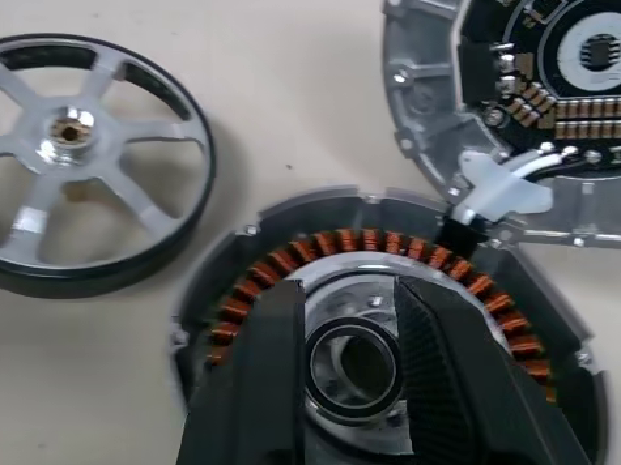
Query: How far back is the spot at (493, 327) relative to the spot at (247, 396), as seen by the camera (centimetres)?
Result: 6.2 cm
Query: How far away from the viewer does the spot at (324, 328) sit (centimetres)?
Result: 11.7 cm
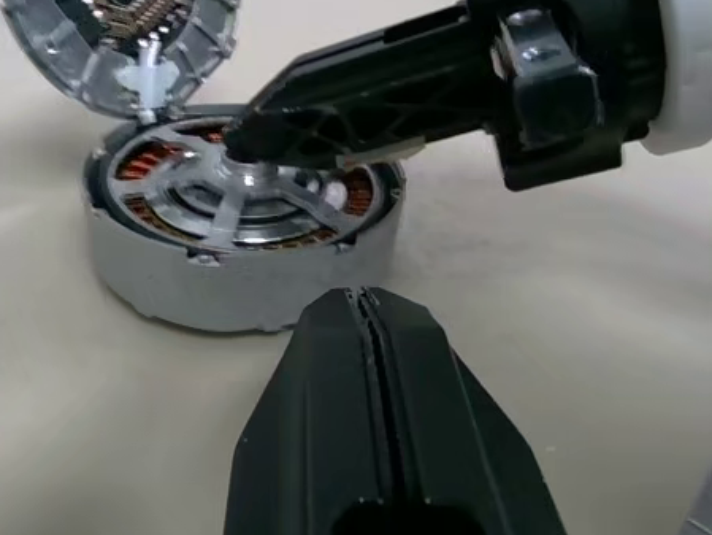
Query: How far back is the spot at (140, 110) relative to the spot at (130, 251), as seen by the camera (centimetres)?
Result: 4.3 cm
Query: How far away from the viewer does the spot at (551, 83) sit (centimetres)?
Result: 11.7 cm
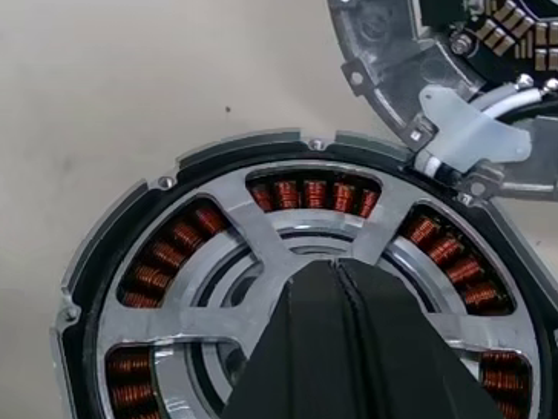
Query: How far away from the viewer does the spot at (322, 250) sit (centimetres)?
Result: 12.8 cm
